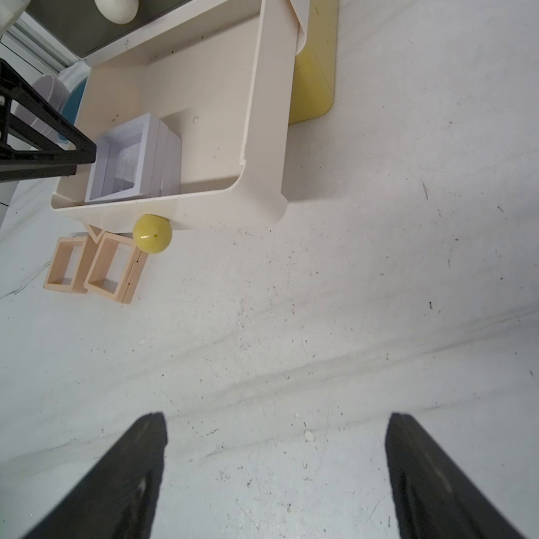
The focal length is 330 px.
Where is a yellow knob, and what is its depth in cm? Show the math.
Position in the image: (151, 228)
Opposite edges: (133, 234), (171, 234)
Apparent size = 171 - 133 = 38 px
True size ~ 2.8 cm
Depth = focal length * true size / apparent size = 330 * 2.8 / 38 = 24.3 cm
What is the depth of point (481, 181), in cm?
25.1
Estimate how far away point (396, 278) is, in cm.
25.8
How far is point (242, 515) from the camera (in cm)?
25.6
